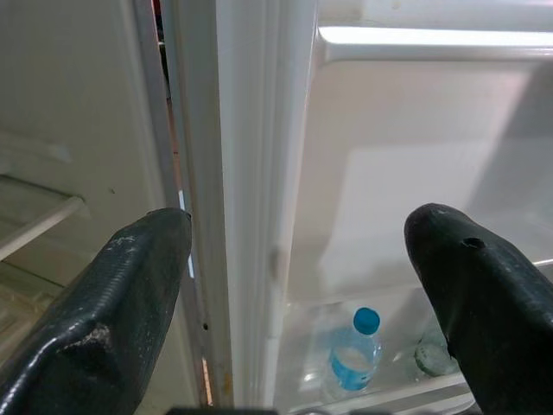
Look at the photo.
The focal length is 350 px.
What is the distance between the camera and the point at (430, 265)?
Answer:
8.9 centimetres
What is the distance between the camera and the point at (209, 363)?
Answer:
47.2 centimetres
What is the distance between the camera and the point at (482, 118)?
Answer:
31.8 centimetres
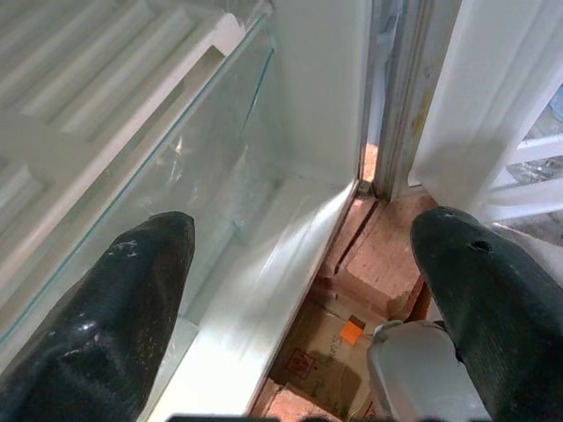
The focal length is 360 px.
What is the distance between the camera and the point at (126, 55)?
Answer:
20.6 centimetres
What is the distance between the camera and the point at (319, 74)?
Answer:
32.9 centimetres
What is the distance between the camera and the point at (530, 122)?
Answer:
24.7 centimetres
